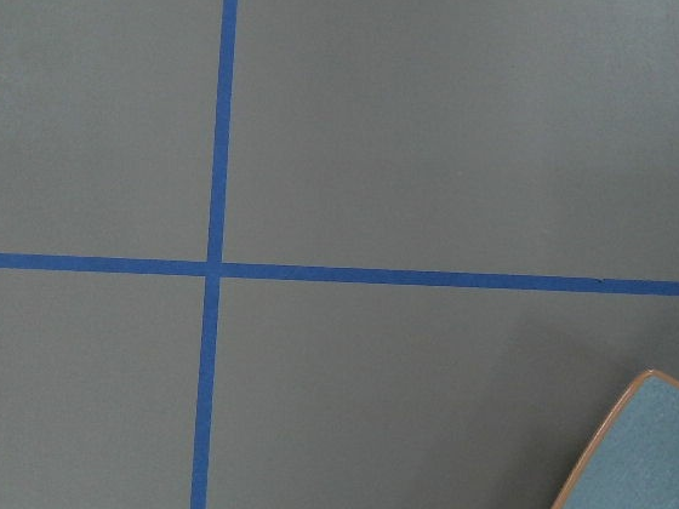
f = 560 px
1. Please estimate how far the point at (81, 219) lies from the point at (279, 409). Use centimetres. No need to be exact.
19 cm
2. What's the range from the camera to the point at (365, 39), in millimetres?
408 mm
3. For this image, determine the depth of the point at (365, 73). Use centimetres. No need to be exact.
41 cm
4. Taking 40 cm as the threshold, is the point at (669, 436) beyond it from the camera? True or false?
False
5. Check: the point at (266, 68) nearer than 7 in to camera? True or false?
False
